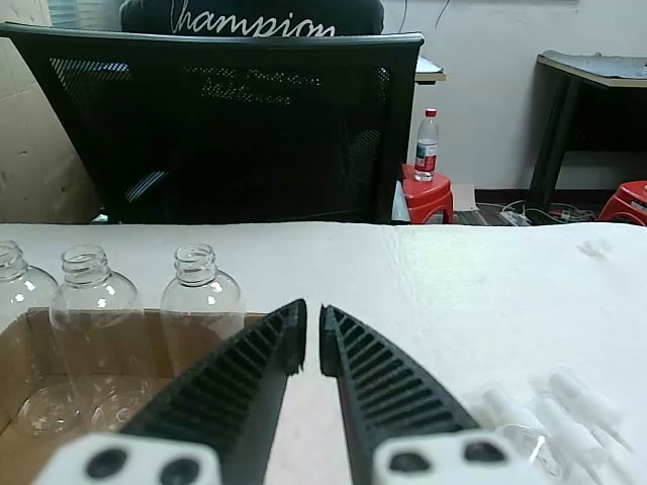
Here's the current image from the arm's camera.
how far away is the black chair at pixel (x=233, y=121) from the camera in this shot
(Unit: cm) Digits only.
56.9
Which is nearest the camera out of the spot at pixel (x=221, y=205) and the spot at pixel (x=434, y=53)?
spot at pixel (x=221, y=205)
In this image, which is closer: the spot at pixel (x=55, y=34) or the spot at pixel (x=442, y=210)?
spot at pixel (x=55, y=34)
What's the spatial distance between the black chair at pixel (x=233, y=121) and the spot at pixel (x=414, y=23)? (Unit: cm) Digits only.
160.3
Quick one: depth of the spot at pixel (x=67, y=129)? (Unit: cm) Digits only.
61.0
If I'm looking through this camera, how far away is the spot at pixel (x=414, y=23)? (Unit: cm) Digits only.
190.1
